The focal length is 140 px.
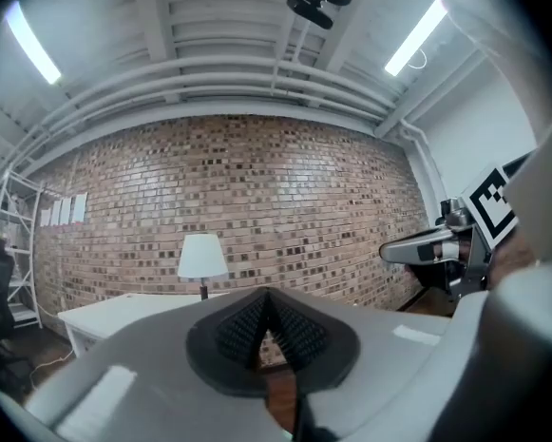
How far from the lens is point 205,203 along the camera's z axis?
3.223 feet

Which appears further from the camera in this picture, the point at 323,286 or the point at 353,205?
the point at 353,205

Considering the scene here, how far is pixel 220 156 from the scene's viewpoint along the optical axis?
1088 millimetres

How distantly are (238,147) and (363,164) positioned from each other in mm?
1413

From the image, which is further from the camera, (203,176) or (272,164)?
(272,164)

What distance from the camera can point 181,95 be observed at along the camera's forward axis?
1.085m

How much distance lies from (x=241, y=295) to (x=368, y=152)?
7.078 ft

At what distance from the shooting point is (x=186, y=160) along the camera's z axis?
3.306 feet

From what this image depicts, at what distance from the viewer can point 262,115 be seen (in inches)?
51.18

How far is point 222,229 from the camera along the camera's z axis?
0.979 metres

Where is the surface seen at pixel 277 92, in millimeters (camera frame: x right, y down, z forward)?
(42, -1311, 1165)

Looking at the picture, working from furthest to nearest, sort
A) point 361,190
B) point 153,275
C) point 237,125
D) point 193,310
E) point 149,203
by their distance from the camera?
point 361,190 → point 237,125 → point 149,203 → point 153,275 → point 193,310

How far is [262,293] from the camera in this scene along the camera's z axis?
0.325 feet

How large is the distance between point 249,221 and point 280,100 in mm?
1558

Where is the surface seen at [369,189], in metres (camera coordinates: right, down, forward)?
(1.041, -0.343, 1.439)

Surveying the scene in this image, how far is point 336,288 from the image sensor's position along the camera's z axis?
1105 mm

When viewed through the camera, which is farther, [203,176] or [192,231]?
[203,176]

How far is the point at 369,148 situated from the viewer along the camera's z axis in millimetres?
1626

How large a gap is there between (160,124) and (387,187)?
2.667 meters

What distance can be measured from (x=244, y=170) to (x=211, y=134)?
504 mm

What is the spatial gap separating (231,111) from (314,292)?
1857 millimetres

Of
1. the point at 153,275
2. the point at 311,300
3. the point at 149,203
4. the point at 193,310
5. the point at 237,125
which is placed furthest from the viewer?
the point at 237,125

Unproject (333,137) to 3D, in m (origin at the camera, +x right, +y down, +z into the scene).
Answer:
(0.677, -0.968, 1.477)
